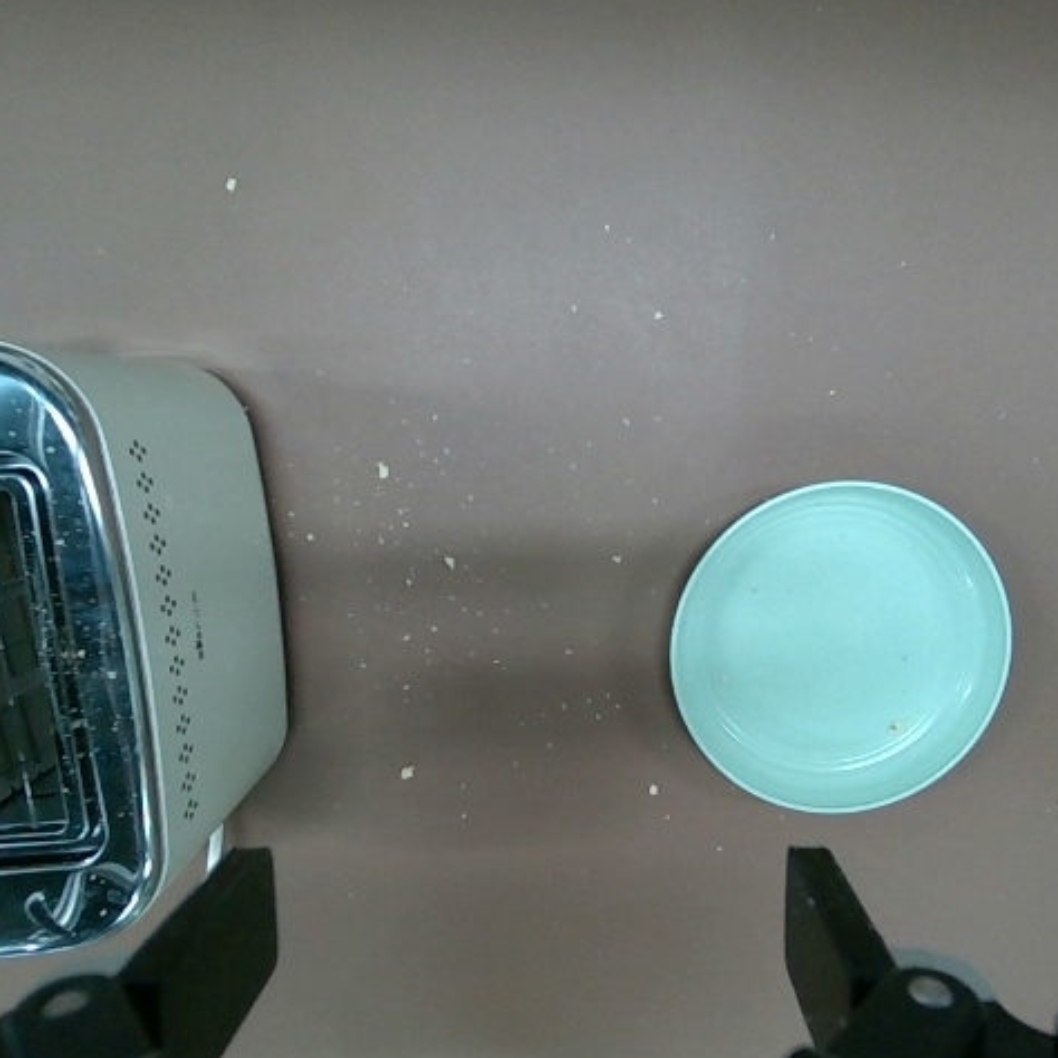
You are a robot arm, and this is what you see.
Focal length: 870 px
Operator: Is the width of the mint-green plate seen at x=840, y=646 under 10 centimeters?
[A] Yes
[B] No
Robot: [B]
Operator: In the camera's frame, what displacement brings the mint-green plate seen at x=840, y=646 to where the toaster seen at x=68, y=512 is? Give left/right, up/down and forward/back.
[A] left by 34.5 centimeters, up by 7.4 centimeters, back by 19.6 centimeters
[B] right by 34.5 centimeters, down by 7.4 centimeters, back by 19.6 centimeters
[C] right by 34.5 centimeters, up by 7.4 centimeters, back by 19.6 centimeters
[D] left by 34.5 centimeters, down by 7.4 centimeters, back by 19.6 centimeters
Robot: [A]
